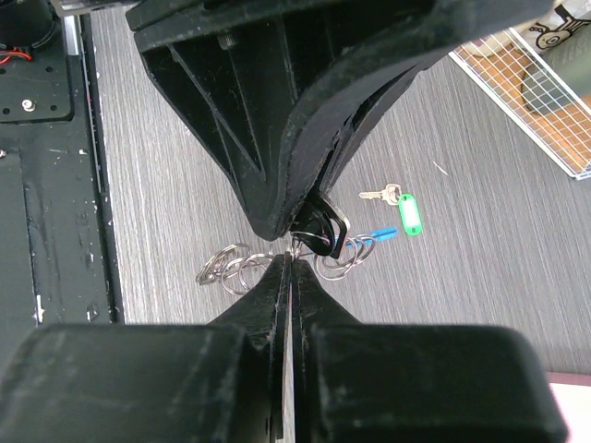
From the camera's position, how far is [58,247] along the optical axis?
0.335 m

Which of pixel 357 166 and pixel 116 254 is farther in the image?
pixel 357 166

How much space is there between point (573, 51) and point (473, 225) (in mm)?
221

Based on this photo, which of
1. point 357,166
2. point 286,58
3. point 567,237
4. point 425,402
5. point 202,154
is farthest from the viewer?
point 567,237

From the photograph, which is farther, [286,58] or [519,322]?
[519,322]

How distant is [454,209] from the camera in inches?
17.14

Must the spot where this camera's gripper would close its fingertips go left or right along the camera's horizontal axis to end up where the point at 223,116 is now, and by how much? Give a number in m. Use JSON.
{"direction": "left", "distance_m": 0.018}

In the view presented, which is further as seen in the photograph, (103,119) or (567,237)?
(567,237)

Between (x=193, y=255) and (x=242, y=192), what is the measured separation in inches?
9.80

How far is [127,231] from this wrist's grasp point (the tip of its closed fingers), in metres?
0.260

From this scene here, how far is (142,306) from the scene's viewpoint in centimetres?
34.6

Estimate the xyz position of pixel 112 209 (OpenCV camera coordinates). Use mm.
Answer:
(-181, -11, 352)

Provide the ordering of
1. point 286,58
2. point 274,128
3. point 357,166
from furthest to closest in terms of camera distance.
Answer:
point 357,166 → point 274,128 → point 286,58

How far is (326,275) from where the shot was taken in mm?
389

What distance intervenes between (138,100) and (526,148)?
0.478 meters

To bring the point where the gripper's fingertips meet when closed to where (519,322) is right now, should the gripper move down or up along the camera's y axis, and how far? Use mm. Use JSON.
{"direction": "down", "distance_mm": 105}

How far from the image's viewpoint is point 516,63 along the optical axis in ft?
1.515

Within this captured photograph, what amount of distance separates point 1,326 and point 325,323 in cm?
36.4

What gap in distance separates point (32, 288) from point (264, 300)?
330 mm

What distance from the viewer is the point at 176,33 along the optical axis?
0.260 ft

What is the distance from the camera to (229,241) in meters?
0.372

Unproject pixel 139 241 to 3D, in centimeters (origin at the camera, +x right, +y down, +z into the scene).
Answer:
(-15.4, 2.0, 35.3)

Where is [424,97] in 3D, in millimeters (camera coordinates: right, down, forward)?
(159, -154, 449)

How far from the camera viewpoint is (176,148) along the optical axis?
374mm

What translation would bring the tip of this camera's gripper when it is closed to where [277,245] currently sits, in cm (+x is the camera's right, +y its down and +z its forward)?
(-1.8, 0.8, 23.2)

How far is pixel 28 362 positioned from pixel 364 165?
40.6cm

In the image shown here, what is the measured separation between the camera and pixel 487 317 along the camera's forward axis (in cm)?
42.4
